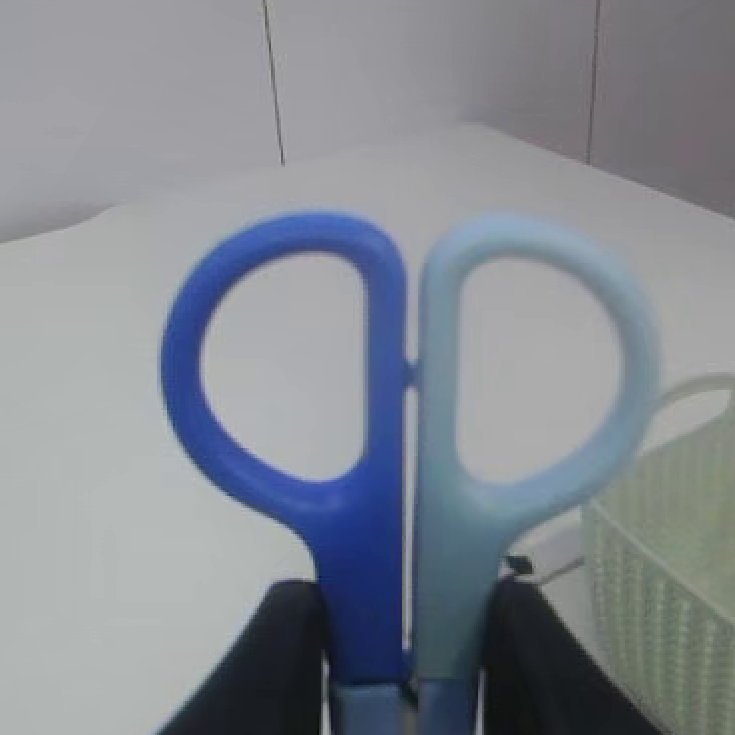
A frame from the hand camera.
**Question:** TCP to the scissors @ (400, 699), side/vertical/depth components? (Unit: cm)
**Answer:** 0.1 left; 0.3 down; 0.6 back

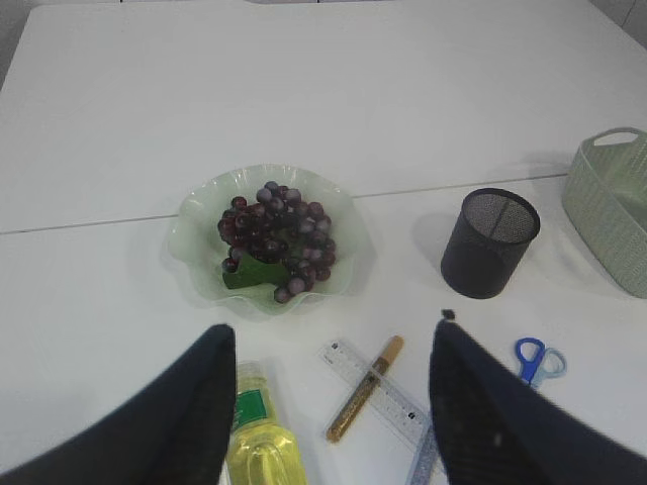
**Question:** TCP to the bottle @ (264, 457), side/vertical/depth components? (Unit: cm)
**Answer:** 5.2 left; 24.8 down; 21.0 forward

